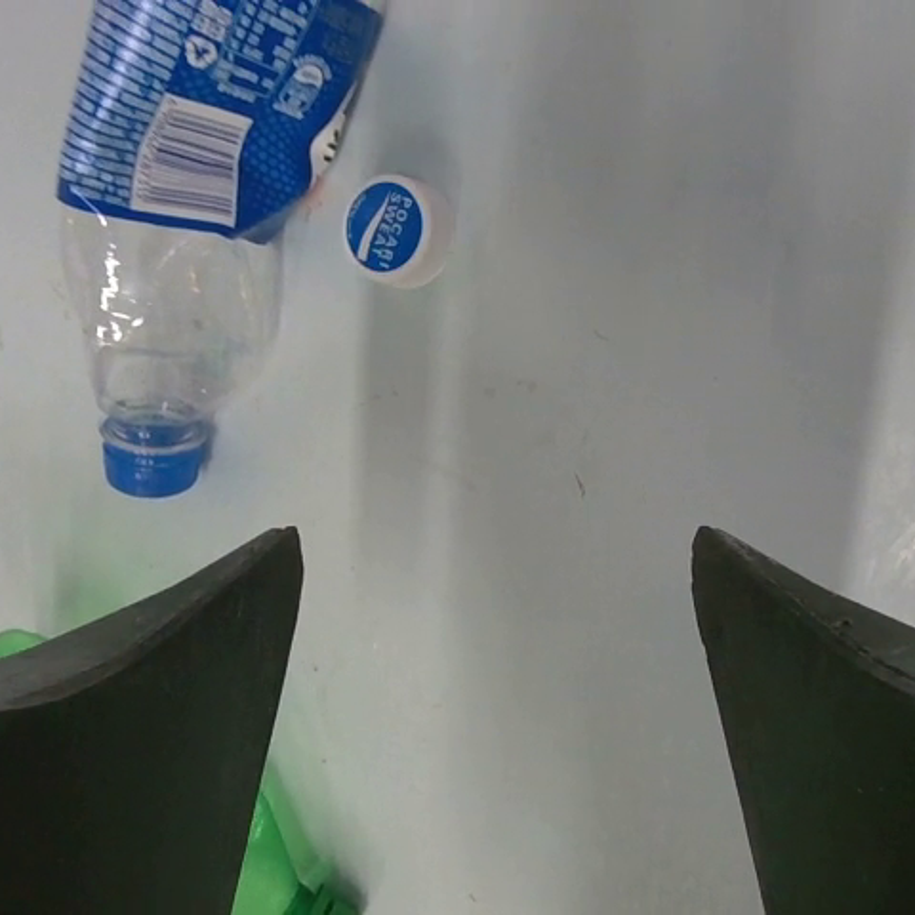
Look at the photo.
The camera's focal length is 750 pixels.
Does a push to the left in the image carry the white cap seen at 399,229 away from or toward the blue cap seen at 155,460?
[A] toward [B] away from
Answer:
A
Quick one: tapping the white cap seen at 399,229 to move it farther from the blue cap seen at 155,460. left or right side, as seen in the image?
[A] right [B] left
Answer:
B
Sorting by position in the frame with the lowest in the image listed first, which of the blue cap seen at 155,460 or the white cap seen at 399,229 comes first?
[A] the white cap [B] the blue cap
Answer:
B
